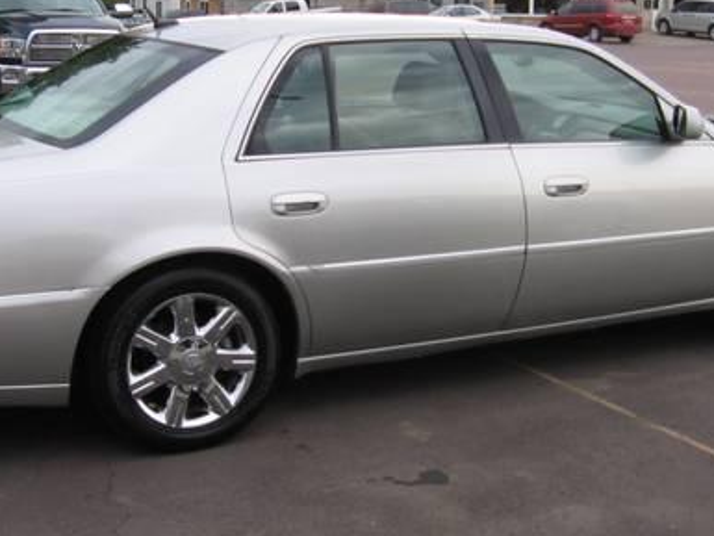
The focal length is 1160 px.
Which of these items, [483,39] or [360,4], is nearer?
[483,39]

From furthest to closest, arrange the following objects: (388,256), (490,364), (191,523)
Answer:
1. (490,364)
2. (388,256)
3. (191,523)

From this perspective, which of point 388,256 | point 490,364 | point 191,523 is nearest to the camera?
point 191,523

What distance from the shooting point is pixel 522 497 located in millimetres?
3935

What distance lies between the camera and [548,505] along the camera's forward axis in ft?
12.7

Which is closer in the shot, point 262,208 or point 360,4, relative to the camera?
point 262,208

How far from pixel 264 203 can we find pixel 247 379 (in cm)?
66

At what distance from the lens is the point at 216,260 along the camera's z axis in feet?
13.7

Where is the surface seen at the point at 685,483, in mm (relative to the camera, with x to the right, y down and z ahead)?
(1140, 747, 4072)

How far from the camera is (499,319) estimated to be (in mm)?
4791

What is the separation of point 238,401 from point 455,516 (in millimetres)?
966

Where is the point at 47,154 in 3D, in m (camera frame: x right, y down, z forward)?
(-1.10, -0.40, 4.08)

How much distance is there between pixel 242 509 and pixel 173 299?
2.57ft

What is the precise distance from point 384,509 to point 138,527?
2.62ft

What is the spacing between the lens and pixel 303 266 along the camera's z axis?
428cm

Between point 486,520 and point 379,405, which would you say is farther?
point 379,405

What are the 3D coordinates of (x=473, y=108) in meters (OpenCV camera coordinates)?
(0.48, -0.66, 4.77)

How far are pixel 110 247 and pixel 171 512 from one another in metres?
0.91

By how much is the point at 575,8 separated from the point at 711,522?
43.4m

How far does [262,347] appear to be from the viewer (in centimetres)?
431

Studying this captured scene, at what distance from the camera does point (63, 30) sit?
535 inches

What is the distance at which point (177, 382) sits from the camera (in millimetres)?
4173

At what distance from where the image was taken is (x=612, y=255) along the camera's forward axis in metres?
4.92
